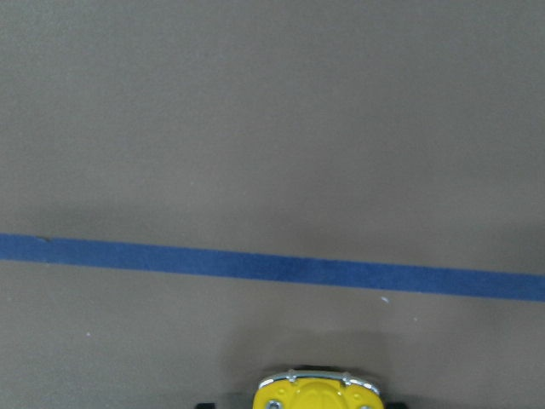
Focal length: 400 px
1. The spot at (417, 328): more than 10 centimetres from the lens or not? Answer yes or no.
yes
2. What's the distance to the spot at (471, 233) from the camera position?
Roughly 0.135 metres from the viewpoint.
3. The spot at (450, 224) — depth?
It's about 0.134 metres away.
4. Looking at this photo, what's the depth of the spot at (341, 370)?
Looks like 0.150 metres.
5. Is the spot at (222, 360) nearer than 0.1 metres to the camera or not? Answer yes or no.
no
